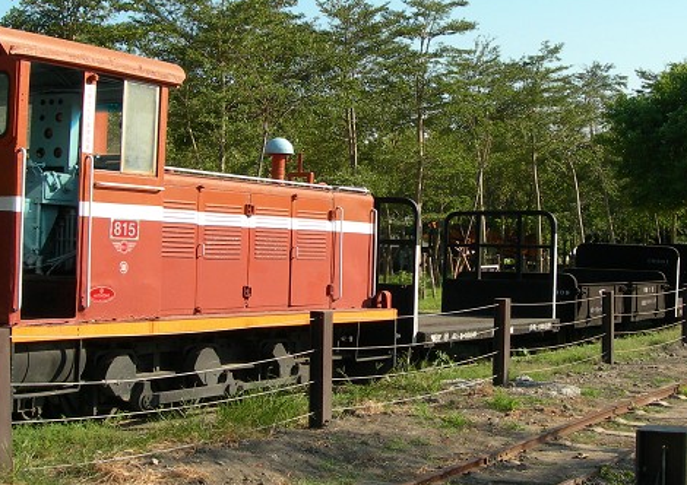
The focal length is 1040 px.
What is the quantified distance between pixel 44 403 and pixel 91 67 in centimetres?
305

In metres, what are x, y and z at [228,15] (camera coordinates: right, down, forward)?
(-2.63, -5.22, 23.92)

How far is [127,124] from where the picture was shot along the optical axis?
9614 millimetres

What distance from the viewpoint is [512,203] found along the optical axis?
47009 millimetres

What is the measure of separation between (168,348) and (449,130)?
27.8m

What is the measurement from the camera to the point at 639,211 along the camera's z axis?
30714 mm

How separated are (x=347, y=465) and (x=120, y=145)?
355cm

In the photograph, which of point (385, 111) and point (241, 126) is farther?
point (385, 111)

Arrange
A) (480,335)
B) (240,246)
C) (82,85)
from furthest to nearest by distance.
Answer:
(480,335)
(240,246)
(82,85)

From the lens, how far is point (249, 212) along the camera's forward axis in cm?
1127

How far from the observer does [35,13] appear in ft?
76.6

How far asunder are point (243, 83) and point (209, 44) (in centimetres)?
137

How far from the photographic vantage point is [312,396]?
964 cm

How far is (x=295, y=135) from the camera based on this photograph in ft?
88.8

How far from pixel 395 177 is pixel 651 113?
8.27 meters

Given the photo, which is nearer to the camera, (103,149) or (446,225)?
(103,149)

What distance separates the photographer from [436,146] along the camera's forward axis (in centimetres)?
3283

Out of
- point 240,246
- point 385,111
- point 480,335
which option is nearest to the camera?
point 240,246

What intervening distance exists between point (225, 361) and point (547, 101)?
3083 cm

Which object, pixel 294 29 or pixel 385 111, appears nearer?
pixel 294 29

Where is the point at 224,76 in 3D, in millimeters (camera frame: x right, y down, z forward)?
(-2733, -3818, 24020)

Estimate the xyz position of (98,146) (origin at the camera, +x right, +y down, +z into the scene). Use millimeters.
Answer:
(-2259, -888, 9747)

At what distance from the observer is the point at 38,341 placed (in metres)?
8.68
